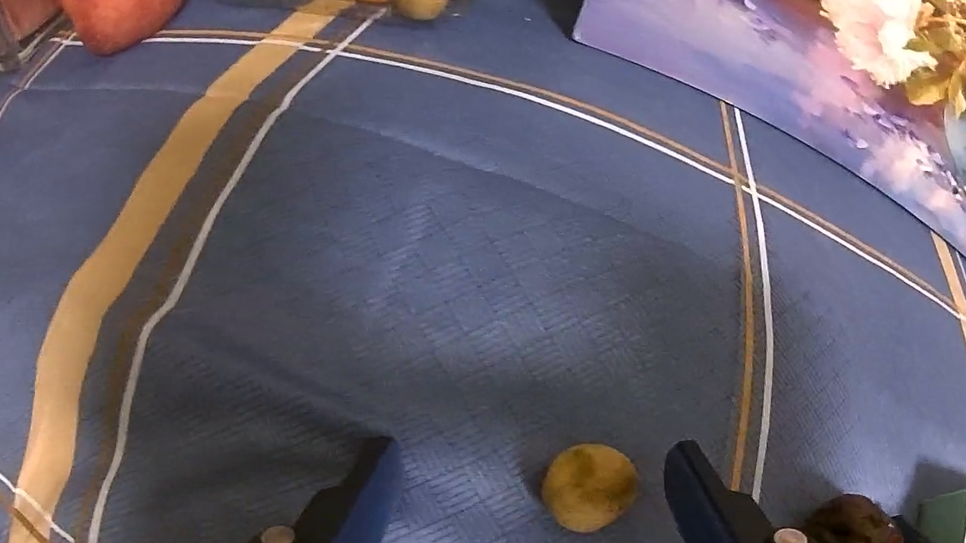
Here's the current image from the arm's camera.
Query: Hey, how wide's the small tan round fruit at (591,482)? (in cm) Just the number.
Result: 2.5
